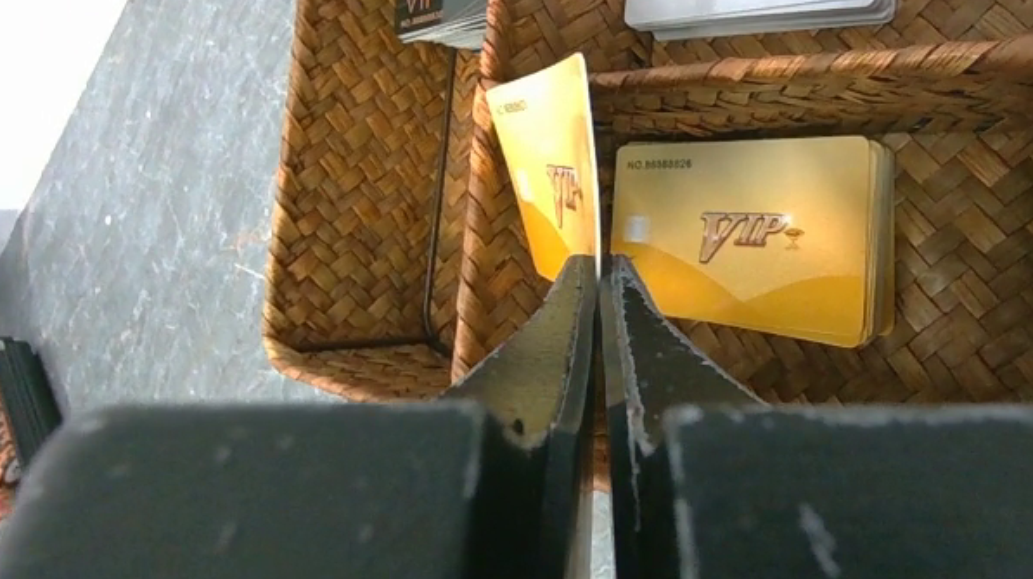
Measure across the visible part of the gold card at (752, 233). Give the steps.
Physical size ≈ 5.4 cm
Edges: (752, 140), (752, 329)
Apparent size = 329 − 140 = 189 px
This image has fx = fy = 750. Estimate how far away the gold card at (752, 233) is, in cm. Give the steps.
Depth = focal length × physical size ÷ apparent size = 750 × 5.4 ÷ 189 = 21.4 cm
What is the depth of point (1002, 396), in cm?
18.7
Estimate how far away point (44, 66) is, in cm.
62.3
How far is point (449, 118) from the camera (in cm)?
33.1
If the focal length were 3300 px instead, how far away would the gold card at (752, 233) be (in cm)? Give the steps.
Depth = focal length × physical size ÷ apparent size = 3300 × 5.4 ÷ 189 = 94.3 cm
